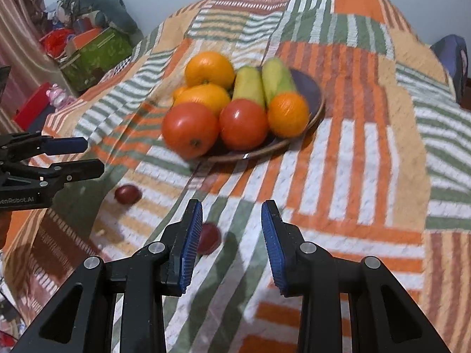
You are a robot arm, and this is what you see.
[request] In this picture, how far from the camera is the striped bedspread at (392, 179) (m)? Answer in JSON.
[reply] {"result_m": 0.140}
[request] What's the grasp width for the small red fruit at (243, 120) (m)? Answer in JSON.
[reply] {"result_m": 0.041}
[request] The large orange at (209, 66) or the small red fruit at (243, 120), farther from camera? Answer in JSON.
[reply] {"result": "large orange"}
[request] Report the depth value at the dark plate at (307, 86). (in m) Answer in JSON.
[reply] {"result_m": 0.232}
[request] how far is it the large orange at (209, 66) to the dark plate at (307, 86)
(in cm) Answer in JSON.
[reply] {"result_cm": 12.1}
